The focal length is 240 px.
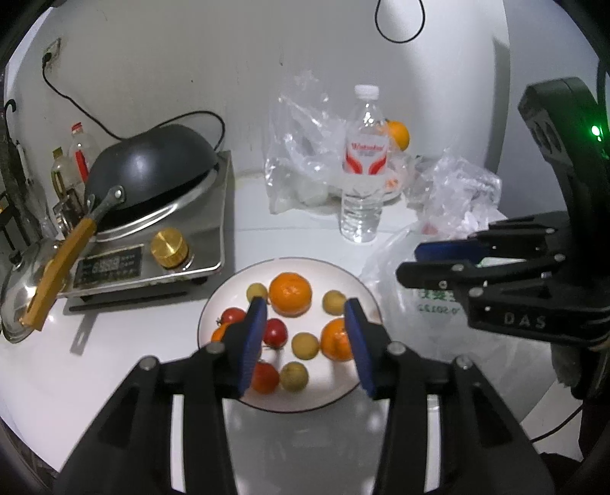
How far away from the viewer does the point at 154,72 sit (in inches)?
14.68

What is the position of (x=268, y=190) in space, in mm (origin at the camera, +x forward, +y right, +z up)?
(388, -59, 95)

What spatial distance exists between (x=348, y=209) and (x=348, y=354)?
20.5 centimetres

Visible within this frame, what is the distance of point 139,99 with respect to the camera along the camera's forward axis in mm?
403

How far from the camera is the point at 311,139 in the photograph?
0.331m

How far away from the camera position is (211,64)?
409 mm

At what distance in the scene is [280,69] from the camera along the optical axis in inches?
17.97

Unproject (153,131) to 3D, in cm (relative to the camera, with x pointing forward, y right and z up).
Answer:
(31.1, -26.2, 20.0)

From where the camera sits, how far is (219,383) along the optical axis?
2.47 inches

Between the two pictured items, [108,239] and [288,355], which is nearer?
[288,355]

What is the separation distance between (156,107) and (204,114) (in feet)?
0.462

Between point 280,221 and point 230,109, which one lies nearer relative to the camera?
point 280,221

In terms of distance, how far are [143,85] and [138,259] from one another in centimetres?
50.6

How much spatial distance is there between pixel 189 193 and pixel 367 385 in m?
0.331

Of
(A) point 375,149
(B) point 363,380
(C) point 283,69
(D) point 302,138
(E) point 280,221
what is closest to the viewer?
(B) point 363,380

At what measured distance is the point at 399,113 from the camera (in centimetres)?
57.3

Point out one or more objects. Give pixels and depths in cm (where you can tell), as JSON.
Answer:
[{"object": "white plate", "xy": [366, 293], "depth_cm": 23.0}, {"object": "water bottle", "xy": [364, 171]}, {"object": "black wok", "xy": [153, 164], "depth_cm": 29.5}, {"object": "induction cooker", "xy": [153, 244], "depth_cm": 20.7}]

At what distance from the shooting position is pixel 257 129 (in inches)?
21.40
